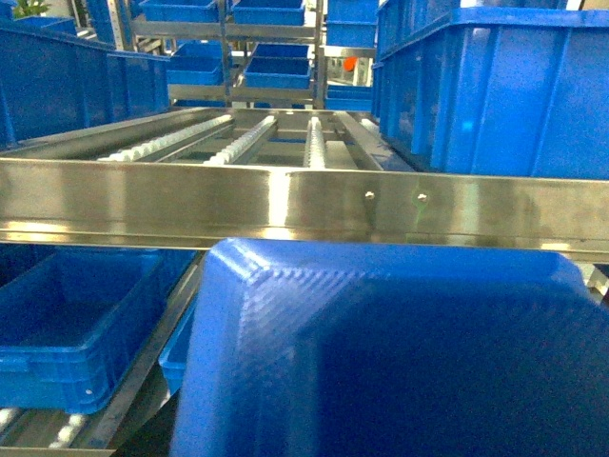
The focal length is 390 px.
**What's the distance to the point at x=94, y=376 from the camera position? Measure in inches. Leave out the unit.**
29.1

**I need to know: is the point at x=171, y=367 nearer the camera than the point at x=222, y=121 is? (yes/no)**
yes

**What's the depth to the point at x=55, y=109? Measure in inches. Leave out the unit.**
25.7

**Compute the depth of the point at x=466, y=61 in camera coordinates. Measure in inches. Leave out the unit.**
14.7

**Is it the point at x=225, y=263 or the point at x=44, y=419 that's closer to the camera?**
point at x=225, y=263

